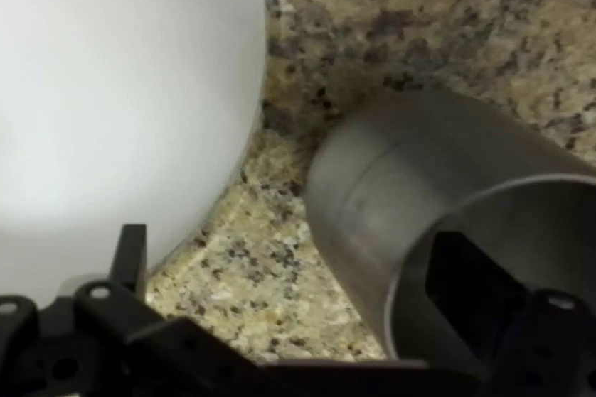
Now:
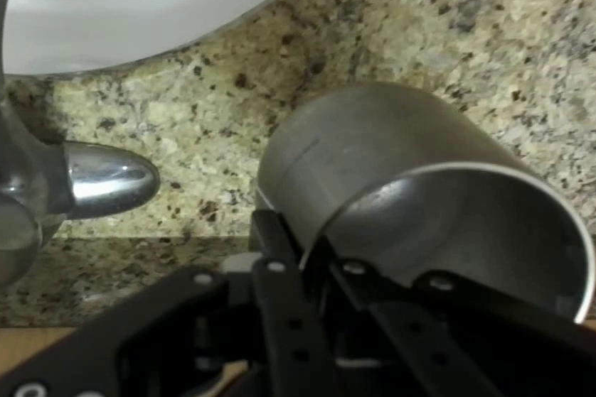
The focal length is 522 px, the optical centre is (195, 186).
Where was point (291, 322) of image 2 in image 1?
on the gripper
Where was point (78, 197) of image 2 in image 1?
out of view
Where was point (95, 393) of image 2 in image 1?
on the gripper
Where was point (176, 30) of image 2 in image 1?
out of view
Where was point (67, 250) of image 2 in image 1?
out of view
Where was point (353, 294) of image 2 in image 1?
on the gripper
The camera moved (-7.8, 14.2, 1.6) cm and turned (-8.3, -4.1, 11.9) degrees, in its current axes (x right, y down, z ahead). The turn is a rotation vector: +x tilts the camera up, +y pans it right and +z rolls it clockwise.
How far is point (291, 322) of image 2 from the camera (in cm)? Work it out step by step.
In image 1: it moves with the camera, so can't triangulate
Depth by eye ≈ 9.8 cm
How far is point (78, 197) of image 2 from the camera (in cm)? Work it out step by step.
In image 1: out of view, so can't triangulate
Depth by eye ≈ 31.1 cm
